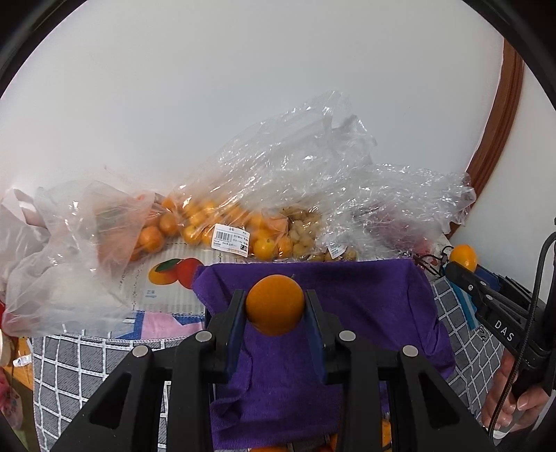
(1) Jaw opening for the orange at (275,303), in centimetres? Answer in a sentence.
Solution: In reality, the orange at (275,303) is 3.1 centimeters wide.
(2) Identify whichever of the purple towel at (275,401) and the orange at (275,303) lies farther from the camera. Answer in a sentence.
Solution: Between the purple towel at (275,401) and the orange at (275,303), the greater distance from the camera belongs to the purple towel.
